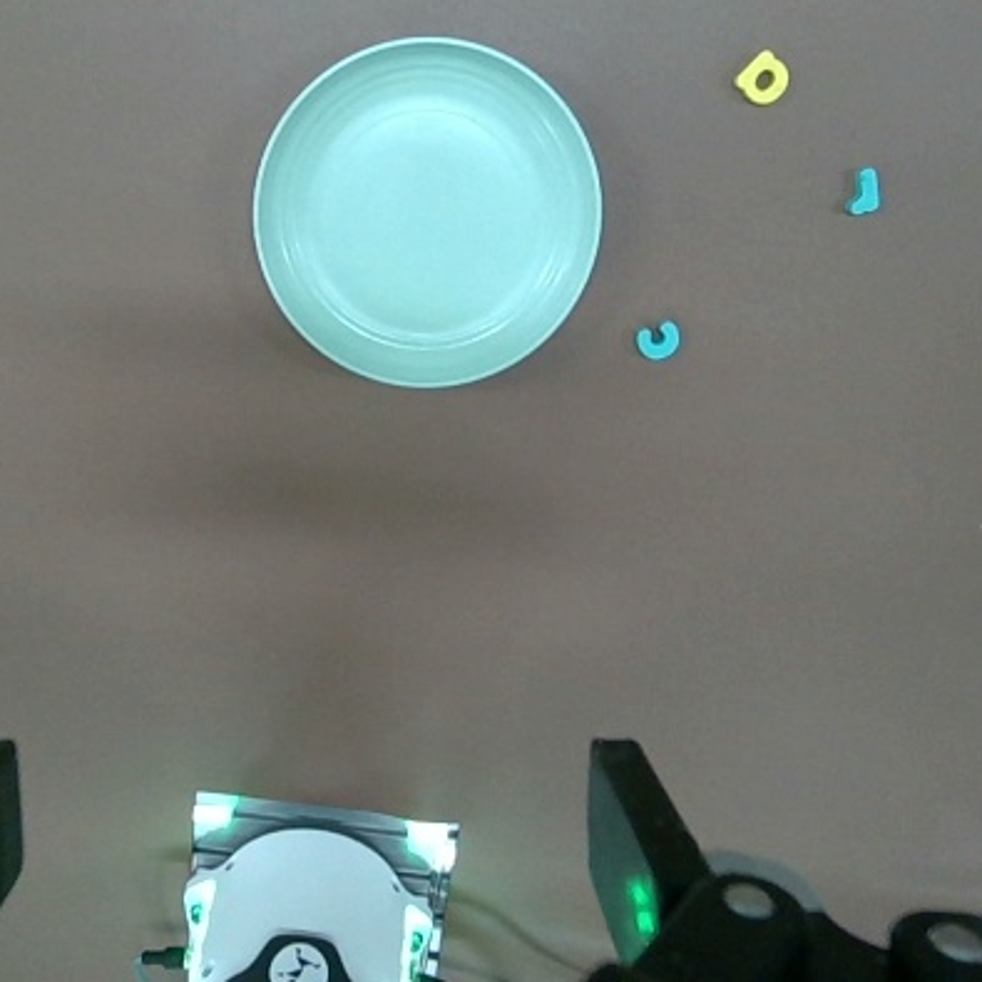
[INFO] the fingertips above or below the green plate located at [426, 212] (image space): below
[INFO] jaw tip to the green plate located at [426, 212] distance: 436 mm
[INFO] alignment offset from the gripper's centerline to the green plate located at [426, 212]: 43 mm right, then 134 mm up
